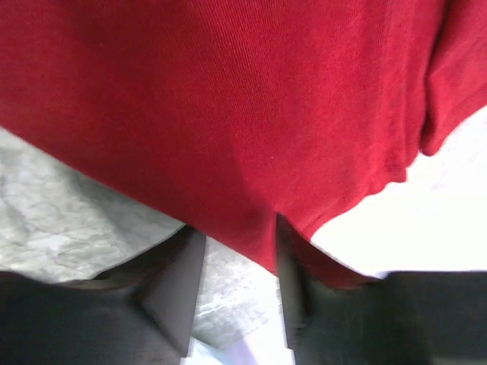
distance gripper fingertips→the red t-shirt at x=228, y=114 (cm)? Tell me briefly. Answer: The separation between the fingertips and the red t-shirt at x=228, y=114 measures 6 cm.
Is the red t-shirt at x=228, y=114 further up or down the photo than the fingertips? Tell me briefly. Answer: The red t-shirt at x=228, y=114 is further up in the photo.
